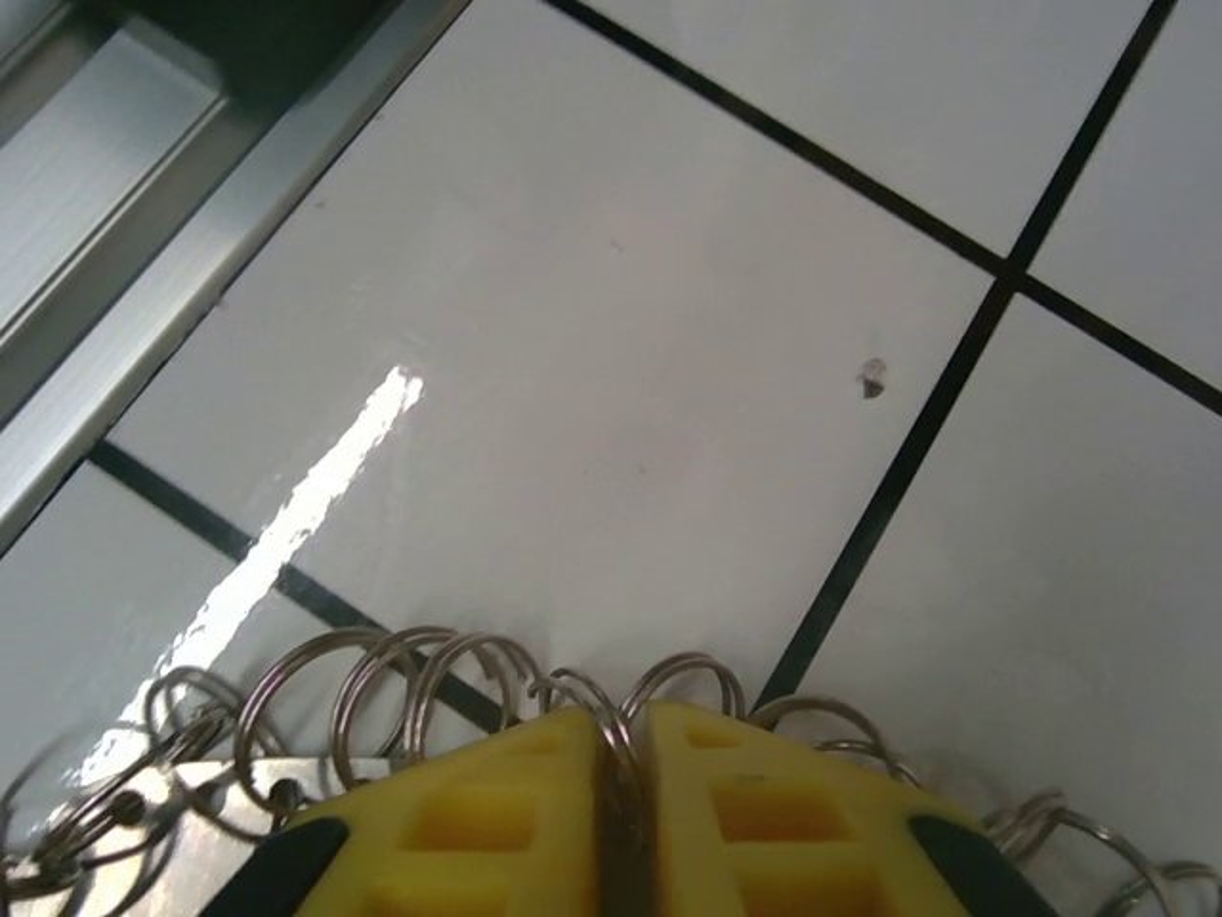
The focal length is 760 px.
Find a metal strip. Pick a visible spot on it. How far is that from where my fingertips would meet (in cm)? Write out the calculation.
Where the fingertips would meet: at (627, 744), depth ≈ 9.3 cm
Metal strip: at (79, 402), depth ≈ 10.6 cm
Ahead = object depth - fingertip depth = 10.6 - 9.3 = 1.3 cm
Right of the fingertips ≈ -7.7 cm
Down from the fingertips ≈ -4.3 cm
Total distance = √(ahead² + right² + down²) = √(1.3² + (-7.7)² + (-4.3)²) = 8.9 cm
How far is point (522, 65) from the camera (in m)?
0.12
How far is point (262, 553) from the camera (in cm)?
10.3
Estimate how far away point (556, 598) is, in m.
0.10
